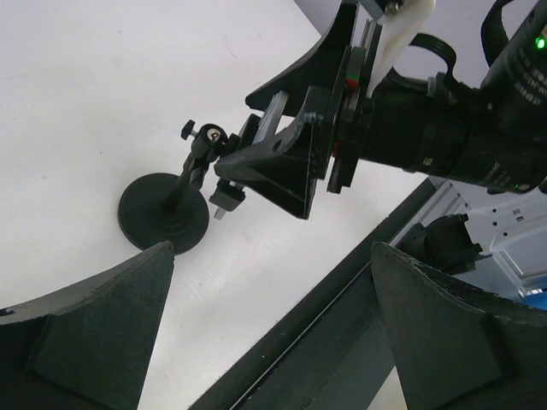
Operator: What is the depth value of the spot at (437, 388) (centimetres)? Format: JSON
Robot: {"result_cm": 8.9}
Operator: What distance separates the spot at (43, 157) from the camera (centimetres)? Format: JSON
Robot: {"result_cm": 38.5}
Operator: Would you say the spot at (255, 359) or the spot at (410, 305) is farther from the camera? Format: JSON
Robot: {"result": "spot at (255, 359)"}
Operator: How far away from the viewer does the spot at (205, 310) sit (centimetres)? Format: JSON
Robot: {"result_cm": 40.5}
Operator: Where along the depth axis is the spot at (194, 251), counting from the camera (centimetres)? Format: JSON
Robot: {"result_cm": 42.8}
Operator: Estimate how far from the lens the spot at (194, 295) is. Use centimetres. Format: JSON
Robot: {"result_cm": 40.6}
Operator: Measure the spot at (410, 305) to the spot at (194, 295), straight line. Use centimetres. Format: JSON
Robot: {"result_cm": 33.9}
